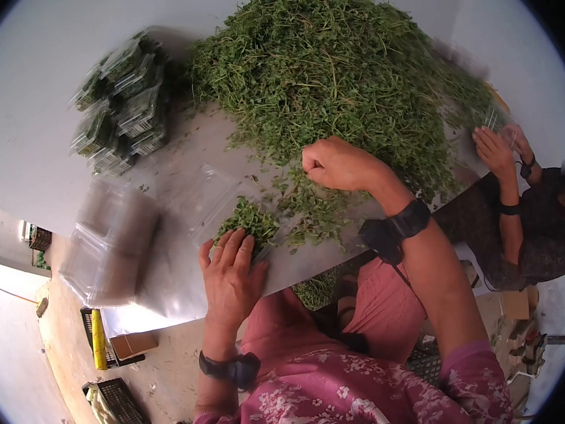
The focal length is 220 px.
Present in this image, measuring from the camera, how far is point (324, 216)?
0.371 meters

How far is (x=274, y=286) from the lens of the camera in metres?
0.352

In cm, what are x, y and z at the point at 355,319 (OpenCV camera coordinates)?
(14.6, 20.7, 36.8)

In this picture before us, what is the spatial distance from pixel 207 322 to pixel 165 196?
29.1 centimetres

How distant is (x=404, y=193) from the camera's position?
9.29 inches

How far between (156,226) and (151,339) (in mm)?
1199

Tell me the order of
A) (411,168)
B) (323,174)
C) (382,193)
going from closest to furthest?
(382,193) < (323,174) < (411,168)

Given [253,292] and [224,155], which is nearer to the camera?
[253,292]

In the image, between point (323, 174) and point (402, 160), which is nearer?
point (323, 174)

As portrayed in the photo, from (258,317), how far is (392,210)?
1.313 feet

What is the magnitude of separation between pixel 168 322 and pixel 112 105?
58.0cm

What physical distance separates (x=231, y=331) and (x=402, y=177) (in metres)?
0.403

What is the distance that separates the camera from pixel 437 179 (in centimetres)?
37.1

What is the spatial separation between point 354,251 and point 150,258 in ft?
1.301

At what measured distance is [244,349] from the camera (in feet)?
1.467

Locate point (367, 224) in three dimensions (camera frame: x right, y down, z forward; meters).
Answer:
(0.111, 0.016, 0.267)

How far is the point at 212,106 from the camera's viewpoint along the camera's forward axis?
0.512 metres

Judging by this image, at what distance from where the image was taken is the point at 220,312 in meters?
0.280

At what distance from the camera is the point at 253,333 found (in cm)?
46.8

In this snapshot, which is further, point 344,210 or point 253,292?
point 344,210

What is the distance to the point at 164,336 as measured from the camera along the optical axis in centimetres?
108.1

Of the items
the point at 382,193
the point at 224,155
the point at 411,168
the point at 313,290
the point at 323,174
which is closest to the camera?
the point at 382,193

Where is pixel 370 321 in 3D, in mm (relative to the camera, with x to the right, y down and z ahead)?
(166, 200, 342)
